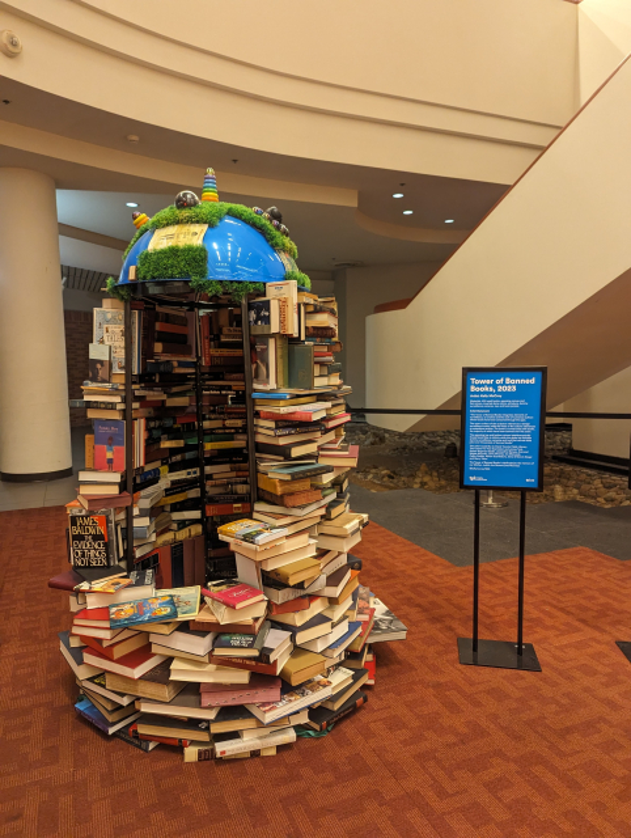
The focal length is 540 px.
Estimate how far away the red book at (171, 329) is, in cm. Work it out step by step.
Endpoints: (154, 326), (188, 330)
True size ≈ 17.2 cm
Size in pixels = √((188 − 154)² + (330 − 326)²) = 34 px
Distance = focal length × true size ÷ size in pixels = 540 × 17.2 ÷ 34 = 273.2 cm
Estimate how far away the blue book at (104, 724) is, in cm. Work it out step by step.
Endpoints: (75, 703), (134, 720)
True size ≈ 24.5 cm
Size in pixels = √((134 − 75)² + (720 − 703)²) = 61 px
Distance = focal length × true size ÷ size in pixels = 540 × 24.5 ÷ 61 = 216.9 cm
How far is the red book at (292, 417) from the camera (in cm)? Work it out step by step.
Endpoints: (261, 417), (326, 415)
True size ≈ 26.4 cm
Size in pixels = √((326 − 261)² + (417 − 415)²) = 65 px
Distance = focal length × true size ÷ size in pixels = 540 × 26.4 ÷ 65 = 219.3 cm
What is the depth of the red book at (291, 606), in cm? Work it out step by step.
Endpoints: (268, 608), (310, 602)
True size ≈ 16.9 cm
Size in pixels = √((310 − 268)² + (608 − 602)²) = 42 px
Distance = focal length × true size ÷ size in pixels = 540 × 16.9 ÷ 42 = 217.3 cm
